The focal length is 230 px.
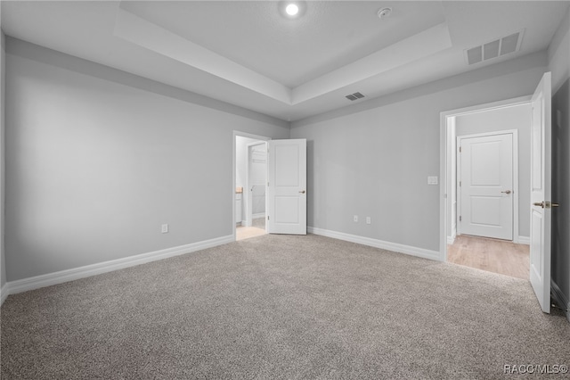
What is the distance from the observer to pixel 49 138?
8.22 feet

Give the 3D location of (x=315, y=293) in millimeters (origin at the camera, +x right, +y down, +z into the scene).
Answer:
(306, 1025, 2330)

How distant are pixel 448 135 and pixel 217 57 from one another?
4.35m

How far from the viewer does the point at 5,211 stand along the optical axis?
229 cm

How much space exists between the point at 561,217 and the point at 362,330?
2.15 meters

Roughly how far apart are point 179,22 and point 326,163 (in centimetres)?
323

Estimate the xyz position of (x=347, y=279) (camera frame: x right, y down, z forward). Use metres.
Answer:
(0.71, 1.02, 2.65)

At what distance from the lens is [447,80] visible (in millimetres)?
3201

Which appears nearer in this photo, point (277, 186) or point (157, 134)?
point (157, 134)

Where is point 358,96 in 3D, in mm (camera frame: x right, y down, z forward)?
(1212, -1536, 3859)

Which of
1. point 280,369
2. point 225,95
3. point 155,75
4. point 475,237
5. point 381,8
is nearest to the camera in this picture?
point 280,369

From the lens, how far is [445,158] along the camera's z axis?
127 inches

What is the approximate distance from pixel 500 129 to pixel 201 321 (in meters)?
5.96

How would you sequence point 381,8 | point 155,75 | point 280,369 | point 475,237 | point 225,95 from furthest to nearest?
point 475,237 > point 225,95 > point 155,75 > point 381,8 > point 280,369

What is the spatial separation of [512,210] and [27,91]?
7.36 metres

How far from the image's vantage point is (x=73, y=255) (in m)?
2.67

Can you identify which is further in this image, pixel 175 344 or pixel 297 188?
pixel 297 188

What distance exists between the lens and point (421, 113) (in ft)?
11.3

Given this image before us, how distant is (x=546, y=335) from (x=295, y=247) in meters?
2.85

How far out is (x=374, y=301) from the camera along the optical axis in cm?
217

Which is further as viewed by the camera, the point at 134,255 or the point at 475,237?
the point at 475,237

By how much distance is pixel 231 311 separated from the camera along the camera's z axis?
2.00m

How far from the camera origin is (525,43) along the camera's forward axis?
94.6 inches
